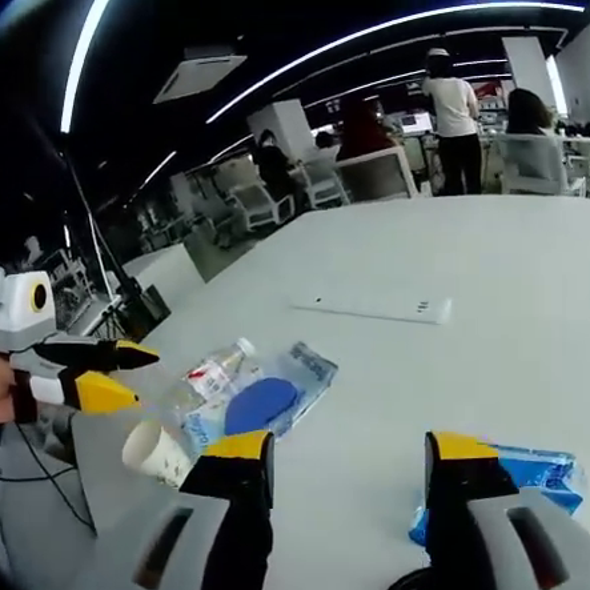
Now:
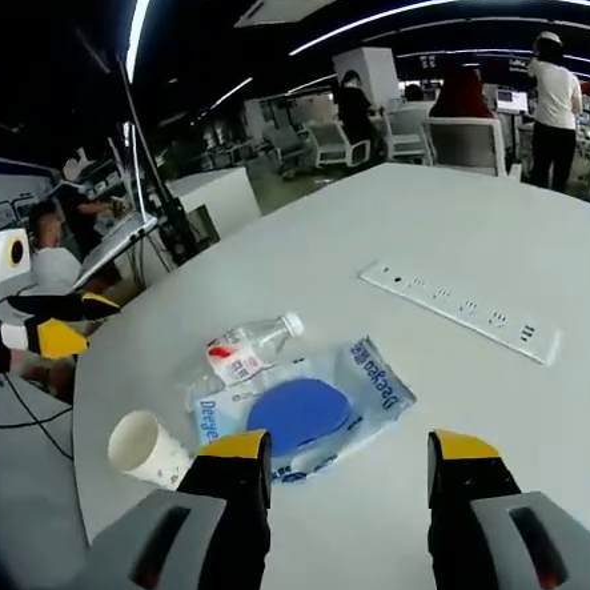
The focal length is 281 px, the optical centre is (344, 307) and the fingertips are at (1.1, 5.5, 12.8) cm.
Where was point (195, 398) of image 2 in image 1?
[184, 413]
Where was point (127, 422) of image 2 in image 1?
[135, 432]
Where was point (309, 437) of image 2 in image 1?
[271, 416]
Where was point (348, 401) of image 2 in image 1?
[293, 385]
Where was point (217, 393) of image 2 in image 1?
[200, 406]
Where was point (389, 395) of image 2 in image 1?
[320, 371]
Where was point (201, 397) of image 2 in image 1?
[189, 411]
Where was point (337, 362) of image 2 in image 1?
[281, 363]
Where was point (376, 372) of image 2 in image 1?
[308, 359]
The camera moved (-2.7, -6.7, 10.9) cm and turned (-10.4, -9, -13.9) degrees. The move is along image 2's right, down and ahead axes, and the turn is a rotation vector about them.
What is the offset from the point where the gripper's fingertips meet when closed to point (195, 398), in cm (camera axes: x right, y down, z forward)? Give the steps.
In image 1: (184, 413)
Lens distortion: significant, but it mostly cancels in the depth
Corrected for the turn = (184, 413) rotated by (10.4, 9, 13.9) degrees = (230, 321)
Parallax in y = 321 - 398 = -77 px
Pixels from centre = 321 - 307 = 14 px
Depth = (focal length · move down - pixels from centre · move ahead) / parallax = (281 · (-6.7) - 14 · 10.9) / (-77) = (-1882.7 - 152.6) / (-77) = -2035.3 / (-77) = 26.4 cm
Right of the camera ≈ -16.3 cm
Down from the camera ≈ 10.1 cm
From the fingertips = (right, down, depth) - fingertips = (-16.3, 10.1, 26.4) - (1.1, 5.5, 12.8) = (-17.4, 4.6, 13.6) cm
Would the fingertips close on that exact spot? no
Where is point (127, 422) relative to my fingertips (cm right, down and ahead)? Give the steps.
In image 1: (135, 432)
Lens distortion: too large to triangulate
Depth by eye ≈ 19.5 cm
Right of the camera ≈ -21.2 cm
Down from the camera ≈ 11.3 cm
From the fingertips = (right, down, depth) - fingertips = (-21.2, 11.3, 19.5) - (1.1, 5.5, 12.8) = (-22.3, 5.8, 6.7) cm
Would the fingertips close on that exact spot? no
